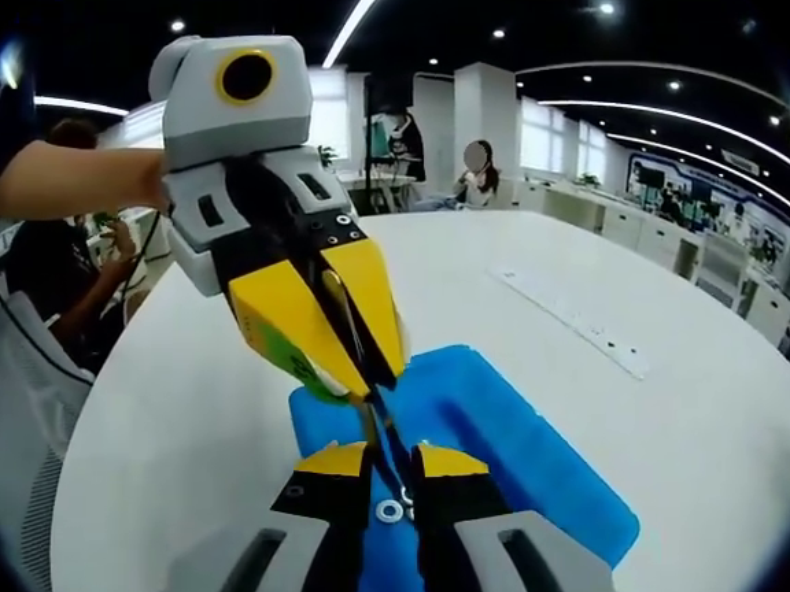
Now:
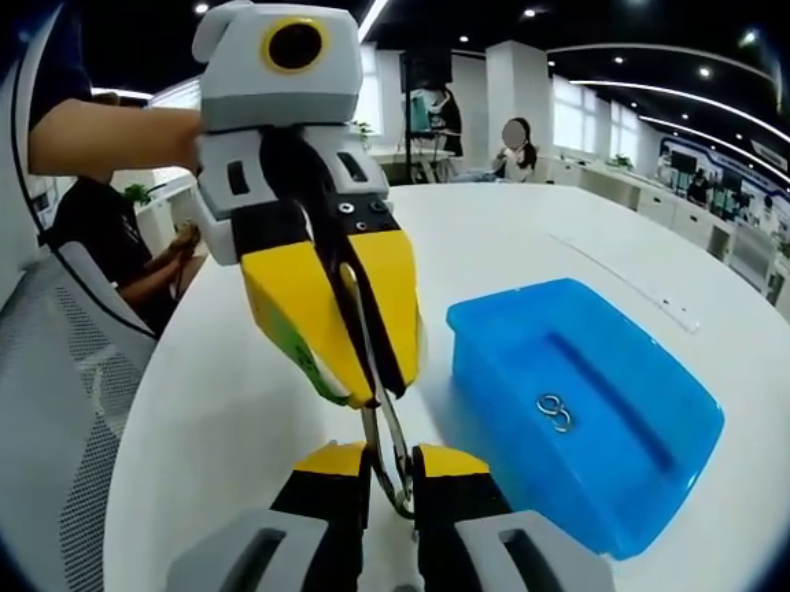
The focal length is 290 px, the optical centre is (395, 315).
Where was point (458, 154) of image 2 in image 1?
[420, 179]
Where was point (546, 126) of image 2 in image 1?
[513, 148]
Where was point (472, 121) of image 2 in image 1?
[439, 145]
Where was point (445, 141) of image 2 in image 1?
[406, 167]
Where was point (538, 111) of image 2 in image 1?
[505, 133]
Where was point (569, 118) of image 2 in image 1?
[536, 139]
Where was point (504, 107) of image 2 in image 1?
[470, 130]
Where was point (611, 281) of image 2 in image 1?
[546, 324]
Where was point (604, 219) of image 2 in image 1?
[555, 246]
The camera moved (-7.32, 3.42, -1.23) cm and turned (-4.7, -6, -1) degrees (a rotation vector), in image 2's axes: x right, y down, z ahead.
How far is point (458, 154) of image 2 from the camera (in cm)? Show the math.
In image 1: (420, 179)
Lens distortion: too large to triangulate
Depth: about 213.5 cm
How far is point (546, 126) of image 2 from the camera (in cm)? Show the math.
In image 1: (513, 148)
Lens distortion: too large to triangulate
Depth: about 321.9 cm
